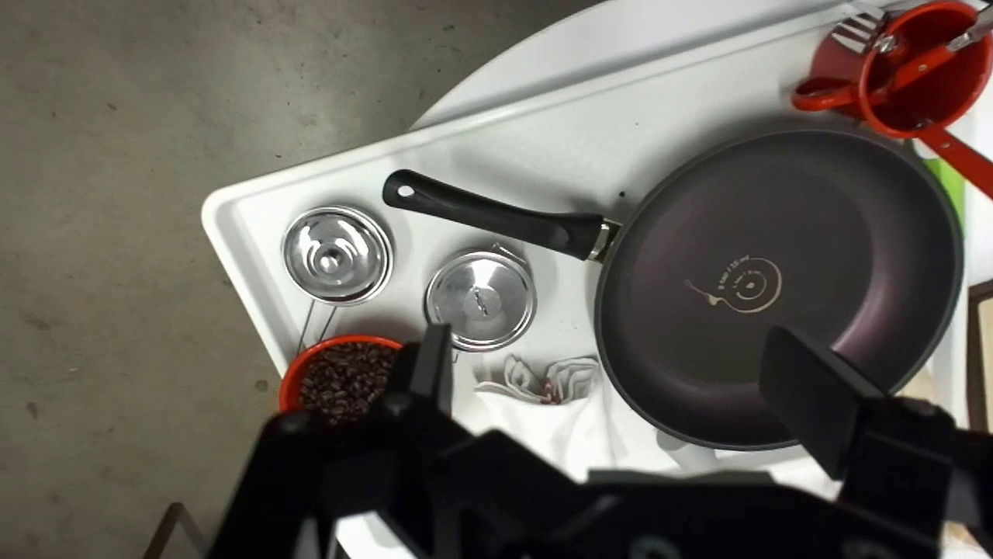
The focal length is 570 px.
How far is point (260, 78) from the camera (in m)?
1.200
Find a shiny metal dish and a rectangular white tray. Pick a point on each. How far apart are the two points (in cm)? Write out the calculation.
Shiny metal dish: pixel (336, 243), depth ≈ 49.8 cm
Rectangular white tray: pixel (587, 142), depth ≈ 49.7 cm
Gap in the image plane ≈ 23.7 cm
Depth gap = 49.8 - 49.7 = 0.1 cm
Total distance = √(gap in the image plane² + depth gap²) = √(23.7² + 0.1²) = 23.7 cm
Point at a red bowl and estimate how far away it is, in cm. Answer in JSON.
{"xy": [301, 362], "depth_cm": 52.5}
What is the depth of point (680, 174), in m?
0.455
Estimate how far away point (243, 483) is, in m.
0.094
